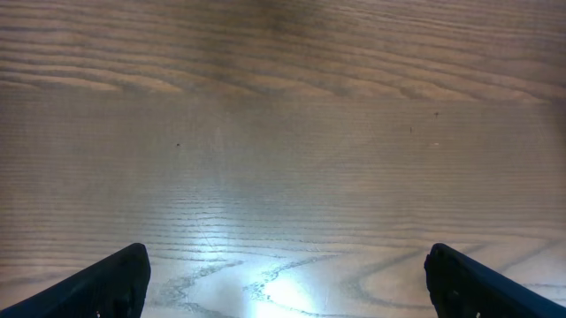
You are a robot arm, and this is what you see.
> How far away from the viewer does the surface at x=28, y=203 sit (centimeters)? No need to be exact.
28 cm
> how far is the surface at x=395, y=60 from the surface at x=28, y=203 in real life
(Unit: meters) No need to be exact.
0.42 m
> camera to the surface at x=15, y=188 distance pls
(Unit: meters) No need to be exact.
0.28 m
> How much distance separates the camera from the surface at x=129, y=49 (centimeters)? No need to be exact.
29 cm
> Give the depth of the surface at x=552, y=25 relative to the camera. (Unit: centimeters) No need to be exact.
36 cm
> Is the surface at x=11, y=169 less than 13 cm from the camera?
No
